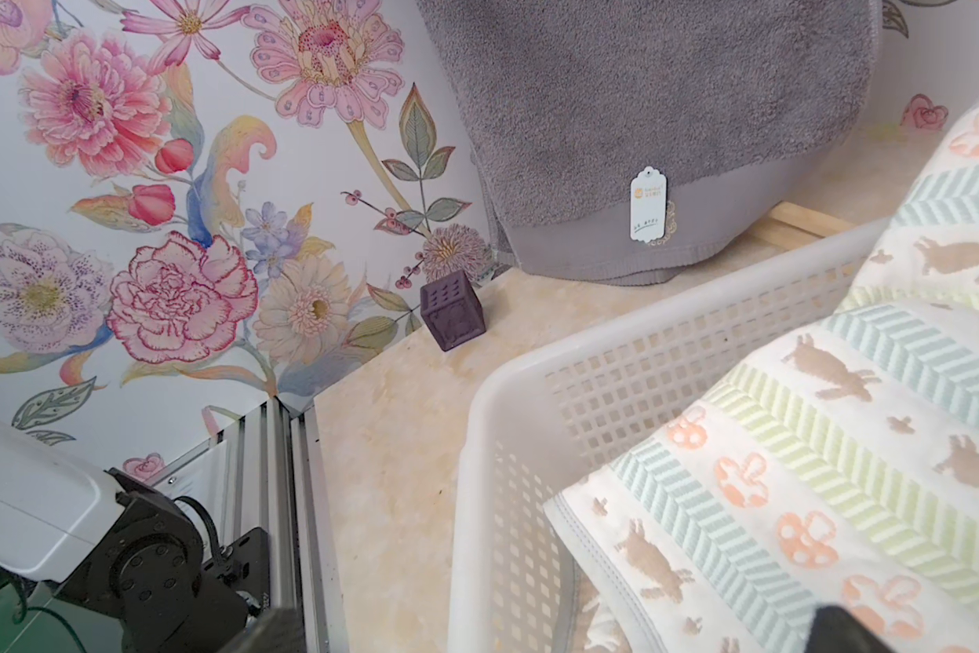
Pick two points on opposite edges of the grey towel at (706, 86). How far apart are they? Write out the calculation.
Actual span ≈ 36.9 cm
Edges: (454, 86), (866, 86)
Apparent span = 866 − 454 = 412 px
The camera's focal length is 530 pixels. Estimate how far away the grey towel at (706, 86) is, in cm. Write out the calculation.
Distance from the camera = focal length × actual span ÷ apparent span = 530 × 36.9 ÷ 412 = 47.5 cm
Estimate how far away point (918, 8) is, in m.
0.497
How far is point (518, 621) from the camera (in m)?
0.265
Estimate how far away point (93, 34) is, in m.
0.474
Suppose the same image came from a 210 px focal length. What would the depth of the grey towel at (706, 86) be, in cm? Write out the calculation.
Distance from the camera = focal length × actual span ÷ apparent span = 210 × 36.9 ÷ 412 = 18.8 cm
